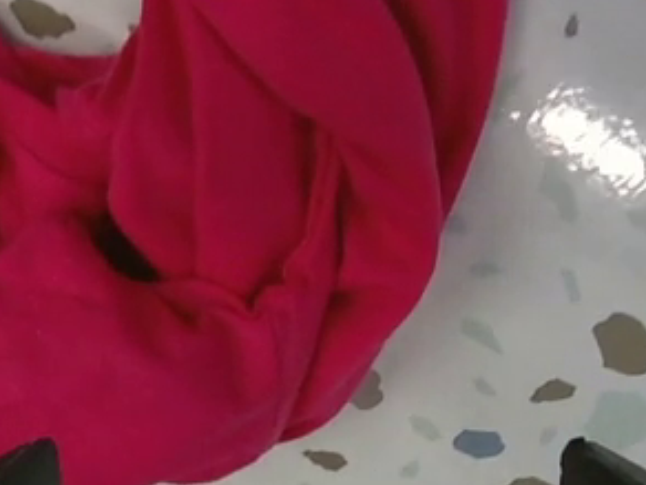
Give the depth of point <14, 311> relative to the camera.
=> 21.0 centimetres.
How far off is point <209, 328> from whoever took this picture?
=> 21.7 centimetres.
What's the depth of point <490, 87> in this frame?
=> 21.3 centimetres.
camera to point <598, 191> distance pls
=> 22.7 centimetres.
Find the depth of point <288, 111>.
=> 20.8 centimetres.
